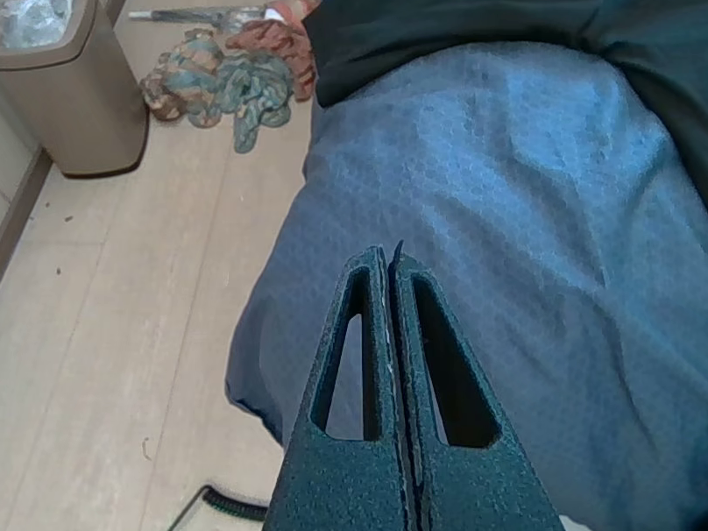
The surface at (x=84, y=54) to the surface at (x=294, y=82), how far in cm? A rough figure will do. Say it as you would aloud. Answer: Forty-five centimetres
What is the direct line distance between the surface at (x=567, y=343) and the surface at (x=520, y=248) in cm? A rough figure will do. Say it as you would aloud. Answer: Five centimetres
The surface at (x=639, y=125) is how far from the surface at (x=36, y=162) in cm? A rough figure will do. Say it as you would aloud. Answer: One hundred nine centimetres
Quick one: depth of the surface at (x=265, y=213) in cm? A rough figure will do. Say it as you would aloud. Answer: One hundred four centimetres
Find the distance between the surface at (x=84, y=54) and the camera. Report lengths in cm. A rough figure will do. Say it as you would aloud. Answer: Ninety-three centimetres
